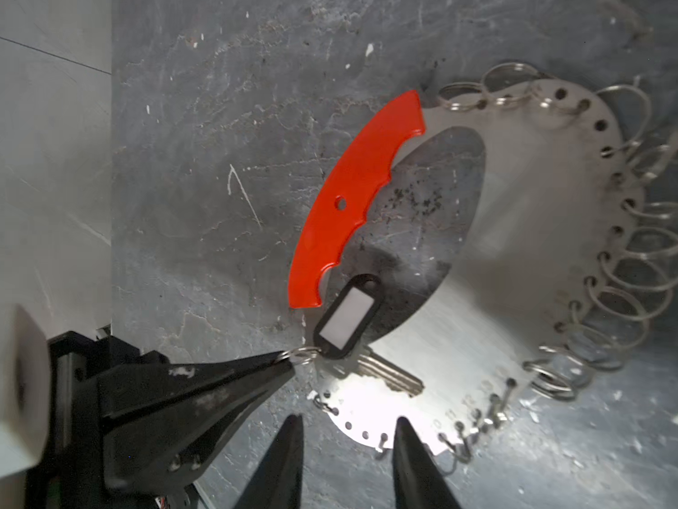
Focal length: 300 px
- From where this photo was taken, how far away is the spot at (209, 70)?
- The depth is 28.8 centimetres.
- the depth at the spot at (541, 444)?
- I'd estimate 13.1 centimetres.
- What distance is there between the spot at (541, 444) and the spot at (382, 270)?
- Close to 10.6 centimetres.
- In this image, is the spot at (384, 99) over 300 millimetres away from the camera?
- no
